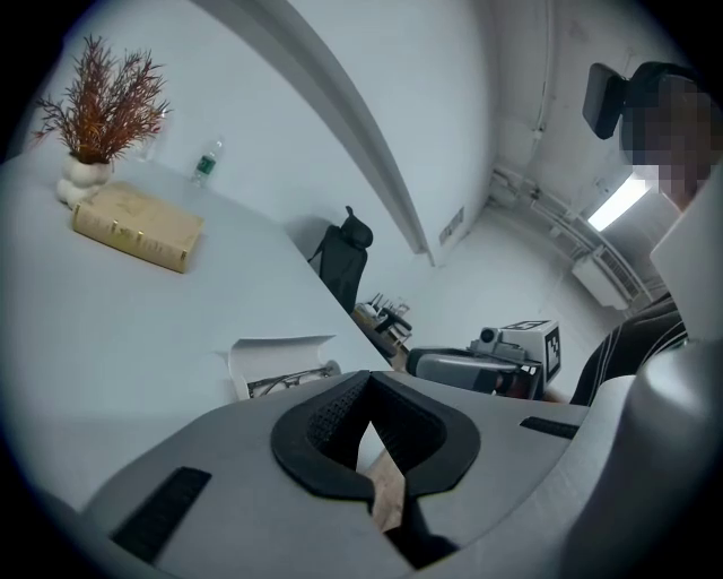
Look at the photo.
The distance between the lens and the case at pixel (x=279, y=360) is twenty-three centimetres.
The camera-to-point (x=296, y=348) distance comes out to twenty-six centimetres.
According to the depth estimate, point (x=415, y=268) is two hundred forty-five centimetres from the camera.
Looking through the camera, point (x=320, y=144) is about sixty-nine centimetres away.
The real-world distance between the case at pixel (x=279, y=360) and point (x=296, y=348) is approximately four centimetres.
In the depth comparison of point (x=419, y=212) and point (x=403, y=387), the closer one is point (x=403, y=387).
